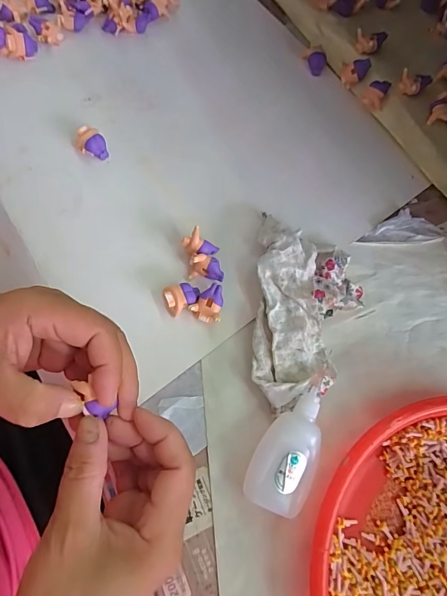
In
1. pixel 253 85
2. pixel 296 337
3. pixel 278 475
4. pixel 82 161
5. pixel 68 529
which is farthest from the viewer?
pixel 253 85

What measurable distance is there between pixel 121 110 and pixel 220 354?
0.866 feet

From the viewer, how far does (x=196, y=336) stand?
0.994ft

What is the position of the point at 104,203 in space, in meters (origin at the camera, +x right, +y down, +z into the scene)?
(-0.108, -0.087, 0.334)

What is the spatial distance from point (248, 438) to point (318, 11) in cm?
45.2

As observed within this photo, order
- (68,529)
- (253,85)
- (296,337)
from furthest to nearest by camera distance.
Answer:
(253,85) → (296,337) → (68,529)

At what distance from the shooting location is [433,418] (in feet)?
0.884

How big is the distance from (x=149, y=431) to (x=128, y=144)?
271 millimetres

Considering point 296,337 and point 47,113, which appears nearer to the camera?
point 296,337

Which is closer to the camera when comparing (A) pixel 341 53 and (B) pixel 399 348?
(B) pixel 399 348

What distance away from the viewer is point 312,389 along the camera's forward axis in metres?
0.271

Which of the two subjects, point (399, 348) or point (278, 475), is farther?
point (399, 348)

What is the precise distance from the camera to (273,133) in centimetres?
36.8

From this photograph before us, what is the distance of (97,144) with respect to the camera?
33.8cm

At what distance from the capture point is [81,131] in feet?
1.098

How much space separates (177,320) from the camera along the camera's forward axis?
30.5 centimetres

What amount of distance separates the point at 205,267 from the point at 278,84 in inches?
8.92

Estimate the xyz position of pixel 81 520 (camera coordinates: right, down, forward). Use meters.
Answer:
(-0.072, 0.113, 0.191)

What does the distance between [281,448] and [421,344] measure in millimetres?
154

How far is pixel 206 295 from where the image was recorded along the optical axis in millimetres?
299

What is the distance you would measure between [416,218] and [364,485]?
0.784 ft

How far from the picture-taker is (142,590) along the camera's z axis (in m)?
0.185

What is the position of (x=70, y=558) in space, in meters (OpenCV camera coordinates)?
(-0.074, 0.126, 0.182)
